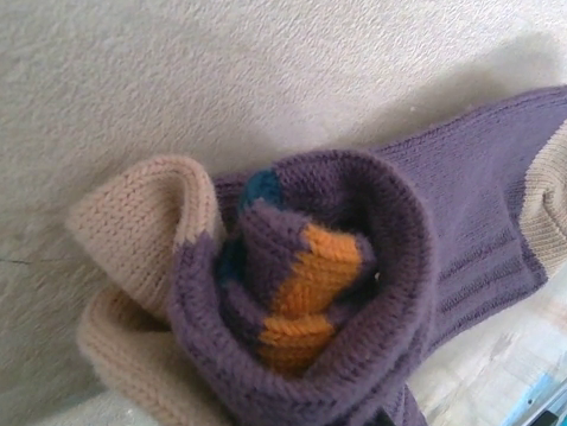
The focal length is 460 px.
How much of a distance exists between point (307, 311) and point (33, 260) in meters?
0.044

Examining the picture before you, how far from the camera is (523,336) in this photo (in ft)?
0.864

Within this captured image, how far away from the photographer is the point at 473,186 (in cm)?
13.6

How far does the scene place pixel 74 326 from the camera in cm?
8.0

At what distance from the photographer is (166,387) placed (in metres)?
0.065

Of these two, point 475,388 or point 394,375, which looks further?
point 475,388

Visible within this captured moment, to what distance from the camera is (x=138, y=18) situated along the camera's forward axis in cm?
6.6

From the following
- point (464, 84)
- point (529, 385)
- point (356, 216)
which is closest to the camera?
point (356, 216)

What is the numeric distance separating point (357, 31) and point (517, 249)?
10.5 cm

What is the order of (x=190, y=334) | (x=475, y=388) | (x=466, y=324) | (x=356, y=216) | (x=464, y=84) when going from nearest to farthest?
(x=190, y=334) → (x=356, y=216) → (x=464, y=84) → (x=466, y=324) → (x=475, y=388)

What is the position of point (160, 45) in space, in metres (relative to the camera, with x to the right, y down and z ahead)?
(-0.019, -0.026, 0.070)

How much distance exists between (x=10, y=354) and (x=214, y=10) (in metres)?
0.065

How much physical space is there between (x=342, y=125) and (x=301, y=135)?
0.038 feet

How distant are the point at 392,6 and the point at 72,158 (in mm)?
72

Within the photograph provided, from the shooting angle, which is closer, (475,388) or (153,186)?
(153,186)

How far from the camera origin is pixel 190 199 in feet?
0.239

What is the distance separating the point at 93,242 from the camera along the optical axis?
7.0 cm

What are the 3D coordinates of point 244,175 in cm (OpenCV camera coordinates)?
(-0.7, -0.7, 8.9)

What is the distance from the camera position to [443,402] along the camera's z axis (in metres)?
0.218

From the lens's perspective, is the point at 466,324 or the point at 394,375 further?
the point at 466,324

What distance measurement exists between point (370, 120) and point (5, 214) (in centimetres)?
7.7

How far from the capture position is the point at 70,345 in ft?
0.265

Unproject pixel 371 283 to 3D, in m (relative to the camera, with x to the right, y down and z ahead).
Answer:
(0.015, 0.012, 0.080)
